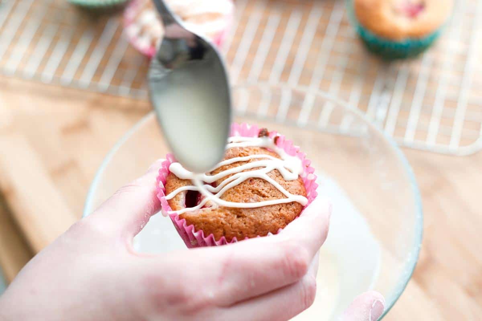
Query: What's the depth to the muffin at pixel (240, 190)?
Result: Close to 0.313 metres.
Query: farther from camera: the pink paper cupcake liner at pixel (199, 234) or the point at (419, 164)?
Result: It would be the point at (419, 164).
Query: Camera-to-point at (288, 246) range?
Result: About 0.273 metres from the camera.
